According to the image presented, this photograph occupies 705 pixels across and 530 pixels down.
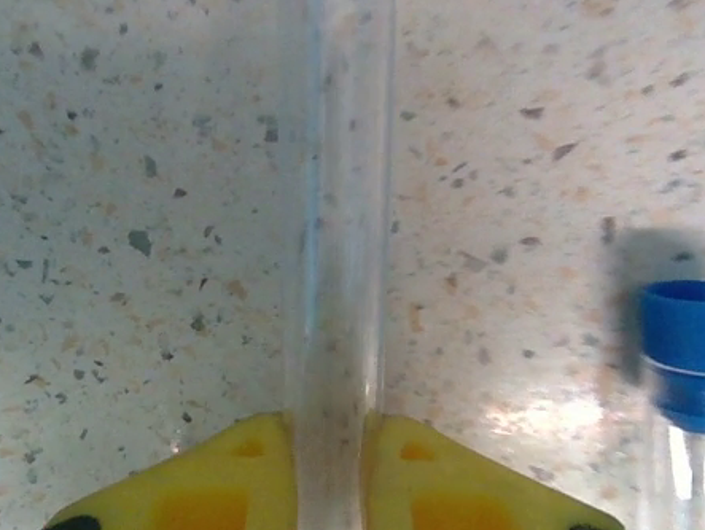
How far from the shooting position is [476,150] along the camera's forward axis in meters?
0.09

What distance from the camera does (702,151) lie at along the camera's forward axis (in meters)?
0.10

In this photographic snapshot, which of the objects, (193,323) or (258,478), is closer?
(258,478)

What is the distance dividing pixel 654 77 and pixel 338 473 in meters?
0.07

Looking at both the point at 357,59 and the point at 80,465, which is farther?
the point at 80,465

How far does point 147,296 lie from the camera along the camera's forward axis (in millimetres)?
98

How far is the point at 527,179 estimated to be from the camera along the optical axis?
9.5cm

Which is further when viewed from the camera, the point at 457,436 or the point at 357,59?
the point at 457,436

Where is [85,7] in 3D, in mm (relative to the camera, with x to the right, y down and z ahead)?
(-40, -38, 88)

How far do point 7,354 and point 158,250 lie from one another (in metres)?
0.03

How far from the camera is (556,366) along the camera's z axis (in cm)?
10.2

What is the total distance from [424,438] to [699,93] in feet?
0.21

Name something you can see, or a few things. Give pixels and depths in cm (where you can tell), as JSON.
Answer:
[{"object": "table", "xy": [53, 166], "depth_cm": 9.3}, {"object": "clear tube", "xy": [347, 166]}]

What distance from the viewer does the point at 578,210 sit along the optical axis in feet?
0.32

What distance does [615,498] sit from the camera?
0.11 metres

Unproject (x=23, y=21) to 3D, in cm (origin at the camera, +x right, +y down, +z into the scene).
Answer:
(-5.0, -3.7, 8.8)

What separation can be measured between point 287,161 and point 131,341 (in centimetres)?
3.9

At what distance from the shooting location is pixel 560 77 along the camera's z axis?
92 mm
